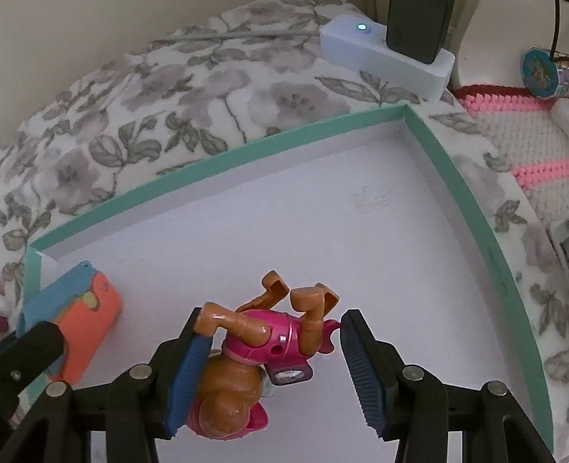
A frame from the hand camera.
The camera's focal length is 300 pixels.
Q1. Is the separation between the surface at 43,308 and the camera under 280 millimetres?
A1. Yes

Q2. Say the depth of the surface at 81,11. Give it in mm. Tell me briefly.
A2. Close to 257 millimetres.

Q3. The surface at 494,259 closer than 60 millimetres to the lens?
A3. No

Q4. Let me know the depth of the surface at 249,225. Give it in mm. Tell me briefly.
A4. Approximately 180 millimetres.

